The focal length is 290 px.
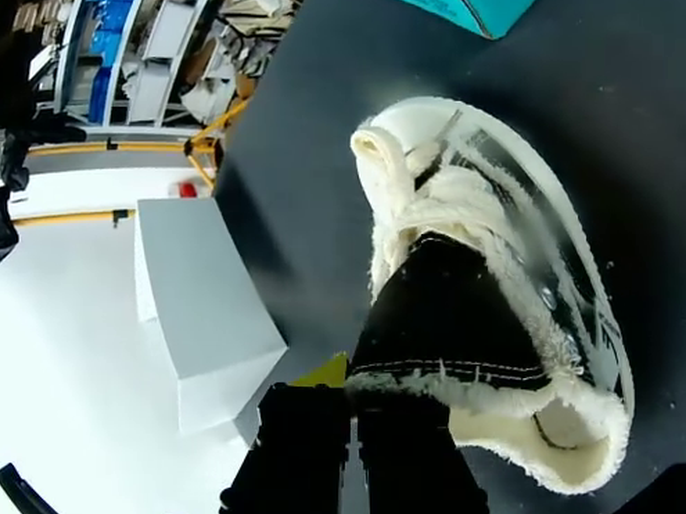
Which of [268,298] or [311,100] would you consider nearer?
[311,100]

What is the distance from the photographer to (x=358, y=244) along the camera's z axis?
244 mm

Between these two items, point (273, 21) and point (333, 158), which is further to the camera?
point (273, 21)

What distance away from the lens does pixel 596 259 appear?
0.387ft

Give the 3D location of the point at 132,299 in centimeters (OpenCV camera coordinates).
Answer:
(-118.6, 24.4, 132.4)

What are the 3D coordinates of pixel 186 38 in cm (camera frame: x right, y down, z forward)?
(-101.2, -136.8, 125.9)

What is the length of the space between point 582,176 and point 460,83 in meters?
0.101

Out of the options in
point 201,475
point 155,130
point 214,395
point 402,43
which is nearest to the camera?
point 402,43

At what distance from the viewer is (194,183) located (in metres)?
1.969

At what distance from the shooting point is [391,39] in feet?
0.635

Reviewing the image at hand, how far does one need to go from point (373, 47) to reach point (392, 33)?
0.023m

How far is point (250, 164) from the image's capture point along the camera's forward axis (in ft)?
1.201

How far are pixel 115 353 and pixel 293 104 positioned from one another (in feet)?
5.095

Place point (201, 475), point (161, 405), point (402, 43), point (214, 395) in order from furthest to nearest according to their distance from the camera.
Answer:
point (161, 405) > point (201, 475) > point (214, 395) > point (402, 43)

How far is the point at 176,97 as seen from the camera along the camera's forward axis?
185.0 centimetres

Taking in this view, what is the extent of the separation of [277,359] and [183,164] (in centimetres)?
200.6

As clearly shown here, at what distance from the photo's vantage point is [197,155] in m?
1.861

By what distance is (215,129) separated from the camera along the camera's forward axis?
1.846 m

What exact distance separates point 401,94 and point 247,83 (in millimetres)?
1864

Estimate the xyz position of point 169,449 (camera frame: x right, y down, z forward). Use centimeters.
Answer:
(-86.1, 94.3, 101.6)

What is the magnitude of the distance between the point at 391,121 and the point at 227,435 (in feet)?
5.274

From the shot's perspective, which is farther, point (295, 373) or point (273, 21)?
point (273, 21)

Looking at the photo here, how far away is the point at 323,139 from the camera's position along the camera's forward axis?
26.1 centimetres
